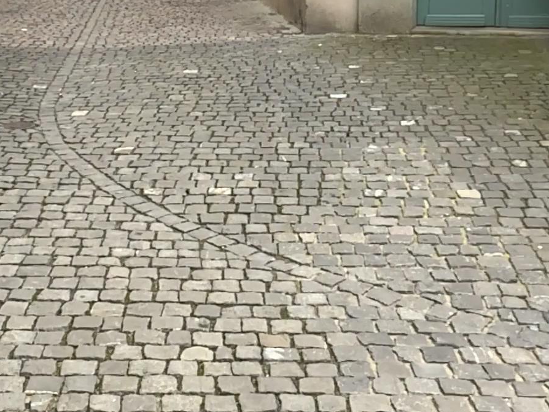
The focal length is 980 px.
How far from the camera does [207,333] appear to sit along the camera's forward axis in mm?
3251

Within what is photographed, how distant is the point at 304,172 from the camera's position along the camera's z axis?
5.01 m

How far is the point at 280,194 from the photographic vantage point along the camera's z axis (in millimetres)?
4668

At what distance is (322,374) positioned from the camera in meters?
3.01

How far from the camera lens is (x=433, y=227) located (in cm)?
427

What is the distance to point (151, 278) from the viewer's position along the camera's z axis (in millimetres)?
3682

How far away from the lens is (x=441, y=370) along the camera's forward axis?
307 cm
